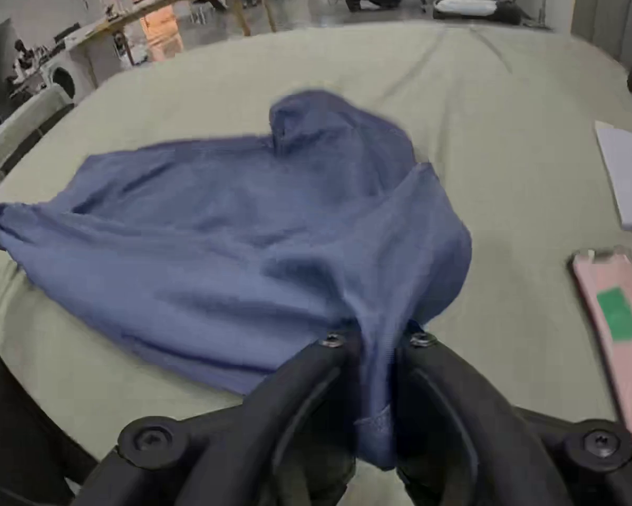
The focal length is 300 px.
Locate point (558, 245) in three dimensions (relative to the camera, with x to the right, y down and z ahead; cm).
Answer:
(20.9, 0.2, 20.2)

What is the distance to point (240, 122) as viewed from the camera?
17.31 inches

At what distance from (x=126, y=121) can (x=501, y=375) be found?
822 millimetres

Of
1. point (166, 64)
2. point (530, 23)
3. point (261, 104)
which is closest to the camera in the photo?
point (261, 104)

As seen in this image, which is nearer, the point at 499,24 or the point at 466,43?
the point at 466,43

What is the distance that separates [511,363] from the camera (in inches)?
6.57

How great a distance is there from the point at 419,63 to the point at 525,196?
395mm

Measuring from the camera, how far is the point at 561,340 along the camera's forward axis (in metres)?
0.161

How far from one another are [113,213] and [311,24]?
3466 millimetres

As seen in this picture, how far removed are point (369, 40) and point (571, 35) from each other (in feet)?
2.326

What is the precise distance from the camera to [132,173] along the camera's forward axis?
0.386 meters

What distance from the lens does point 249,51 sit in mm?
745

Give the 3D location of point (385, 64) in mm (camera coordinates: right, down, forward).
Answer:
(126, -371, 498)

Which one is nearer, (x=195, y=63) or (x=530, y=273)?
(x=530, y=273)

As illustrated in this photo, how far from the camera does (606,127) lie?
26.3cm

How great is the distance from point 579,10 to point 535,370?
107.7 cm

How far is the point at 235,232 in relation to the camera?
0.897 feet

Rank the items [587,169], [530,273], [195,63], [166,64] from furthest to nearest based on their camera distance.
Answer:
[166,64] → [195,63] → [587,169] → [530,273]

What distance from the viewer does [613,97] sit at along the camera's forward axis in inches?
11.80

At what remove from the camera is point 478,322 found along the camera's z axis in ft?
0.629

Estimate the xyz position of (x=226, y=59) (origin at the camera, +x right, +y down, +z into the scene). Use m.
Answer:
(-0.290, -0.542, 0.737)

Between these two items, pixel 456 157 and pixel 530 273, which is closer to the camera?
pixel 530 273

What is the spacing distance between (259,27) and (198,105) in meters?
3.754
